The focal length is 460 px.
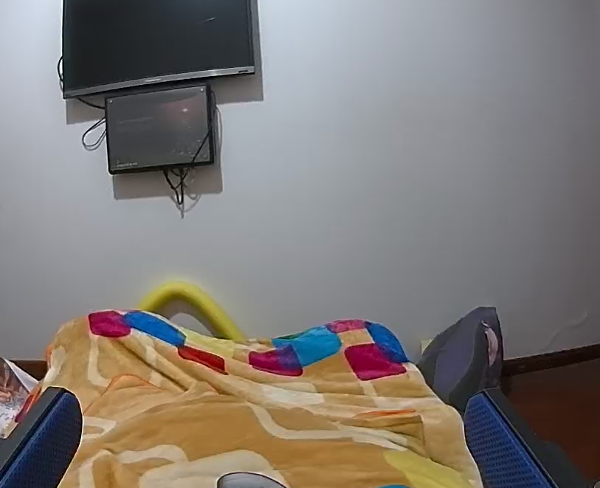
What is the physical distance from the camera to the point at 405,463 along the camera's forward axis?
50.5cm

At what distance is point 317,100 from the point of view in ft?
5.291

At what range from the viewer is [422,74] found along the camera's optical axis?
1.619 meters

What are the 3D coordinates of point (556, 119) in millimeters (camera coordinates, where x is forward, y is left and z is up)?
(1675, -1096, 538)

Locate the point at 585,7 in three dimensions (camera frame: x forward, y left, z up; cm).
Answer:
(160.0, -134.0, 110.7)

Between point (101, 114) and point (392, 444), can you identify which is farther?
point (101, 114)

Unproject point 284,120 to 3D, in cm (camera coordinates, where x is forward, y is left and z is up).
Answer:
(161.8, 5.3, 44.8)

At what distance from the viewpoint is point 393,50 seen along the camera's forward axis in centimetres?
159.9

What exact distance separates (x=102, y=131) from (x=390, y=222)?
1.143 meters

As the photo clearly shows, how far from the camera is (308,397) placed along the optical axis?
2.762ft

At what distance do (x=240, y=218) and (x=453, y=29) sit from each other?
1127 millimetres

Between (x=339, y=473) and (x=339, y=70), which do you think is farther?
(x=339, y=70)

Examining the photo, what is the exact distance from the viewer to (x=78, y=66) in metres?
1.461

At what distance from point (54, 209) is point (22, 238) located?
0.650ft

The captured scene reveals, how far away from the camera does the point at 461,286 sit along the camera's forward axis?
1761 mm

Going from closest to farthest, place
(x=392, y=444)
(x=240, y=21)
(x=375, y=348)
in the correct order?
1. (x=392, y=444)
2. (x=375, y=348)
3. (x=240, y=21)

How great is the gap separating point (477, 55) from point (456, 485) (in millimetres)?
1636

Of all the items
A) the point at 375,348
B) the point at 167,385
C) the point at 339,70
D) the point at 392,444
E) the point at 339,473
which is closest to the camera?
the point at 339,473

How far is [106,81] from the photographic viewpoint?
1480 mm

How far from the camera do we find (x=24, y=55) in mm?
1500

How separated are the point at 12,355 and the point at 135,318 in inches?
46.34

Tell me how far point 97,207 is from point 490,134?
156.1 centimetres
